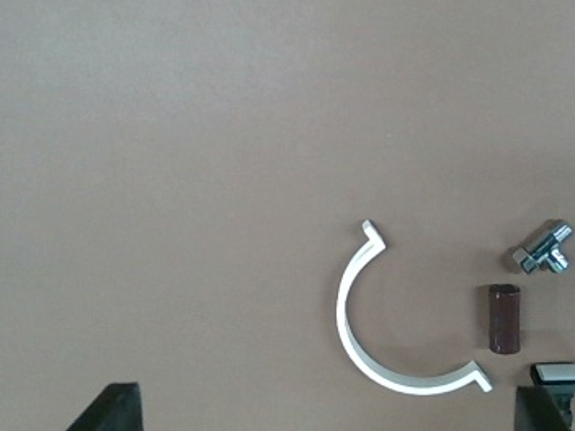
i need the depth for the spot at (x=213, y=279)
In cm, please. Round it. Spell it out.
Sixty-three centimetres.
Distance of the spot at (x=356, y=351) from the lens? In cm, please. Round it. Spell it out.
Sixty-one centimetres.
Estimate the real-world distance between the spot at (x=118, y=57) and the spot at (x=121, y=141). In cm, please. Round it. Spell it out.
Eight centimetres.
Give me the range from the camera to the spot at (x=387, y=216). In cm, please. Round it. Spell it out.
Fifty-nine centimetres.
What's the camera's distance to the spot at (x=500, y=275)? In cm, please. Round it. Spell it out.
Fifty-nine centimetres.
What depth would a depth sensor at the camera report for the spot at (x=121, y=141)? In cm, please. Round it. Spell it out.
Sixty-one centimetres.
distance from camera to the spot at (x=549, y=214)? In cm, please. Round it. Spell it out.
Fifty-seven centimetres.
